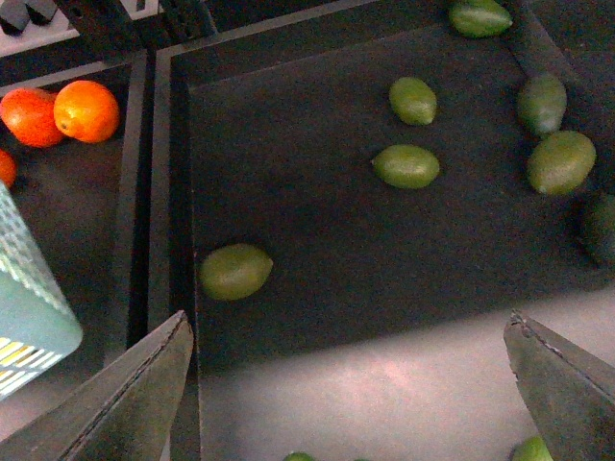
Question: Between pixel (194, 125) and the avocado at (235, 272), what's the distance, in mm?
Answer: approximately 309 mm

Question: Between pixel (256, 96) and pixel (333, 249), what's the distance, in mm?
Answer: approximately 313 mm

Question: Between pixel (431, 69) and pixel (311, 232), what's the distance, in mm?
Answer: approximately 329 mm

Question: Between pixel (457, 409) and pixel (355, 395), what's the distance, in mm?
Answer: approximately 102 mm

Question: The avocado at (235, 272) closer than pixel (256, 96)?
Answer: yep

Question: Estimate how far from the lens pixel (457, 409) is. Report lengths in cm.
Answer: approximately 37.5 cm

